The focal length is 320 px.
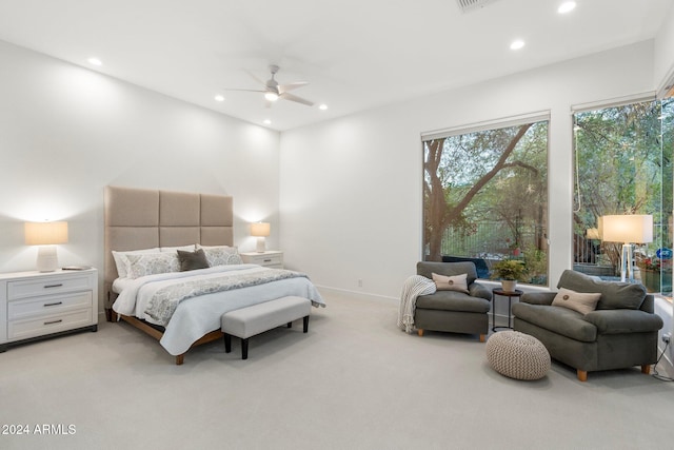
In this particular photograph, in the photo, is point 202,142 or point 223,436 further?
point 202,142

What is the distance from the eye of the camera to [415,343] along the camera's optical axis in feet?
11.5

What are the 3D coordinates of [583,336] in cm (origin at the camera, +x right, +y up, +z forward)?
(204, -92, 263)

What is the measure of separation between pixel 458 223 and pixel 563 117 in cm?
180

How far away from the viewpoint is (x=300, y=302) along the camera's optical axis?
3.68 m

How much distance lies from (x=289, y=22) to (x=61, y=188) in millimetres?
3383

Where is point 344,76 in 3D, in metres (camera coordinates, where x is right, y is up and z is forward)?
(0.10, 1.97, 4.23)

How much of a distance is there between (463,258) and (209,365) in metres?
3.59

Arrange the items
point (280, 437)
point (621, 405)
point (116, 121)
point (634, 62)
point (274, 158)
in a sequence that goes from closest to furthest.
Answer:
point (280, 437), point (621, 405), point (634, 62), point (116, 121), point (274, 158)

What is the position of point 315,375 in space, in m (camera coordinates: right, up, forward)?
(-0.19, -1.30, 2.74)

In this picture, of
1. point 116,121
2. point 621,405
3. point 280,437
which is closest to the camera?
point 280,437

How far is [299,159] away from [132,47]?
3.26 m

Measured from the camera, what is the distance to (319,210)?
6.05 meters

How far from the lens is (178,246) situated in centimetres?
492

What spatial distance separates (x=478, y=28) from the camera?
3.19m

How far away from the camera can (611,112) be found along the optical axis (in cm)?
363

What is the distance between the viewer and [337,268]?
579cm

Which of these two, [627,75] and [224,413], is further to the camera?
[627,75]

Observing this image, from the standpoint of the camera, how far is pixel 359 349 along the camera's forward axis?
3318mm

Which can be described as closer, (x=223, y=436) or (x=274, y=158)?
(x=223, y=436)

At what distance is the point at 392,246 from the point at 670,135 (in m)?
3.36

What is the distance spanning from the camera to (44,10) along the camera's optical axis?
2957 mm

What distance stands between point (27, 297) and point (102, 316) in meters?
1.01
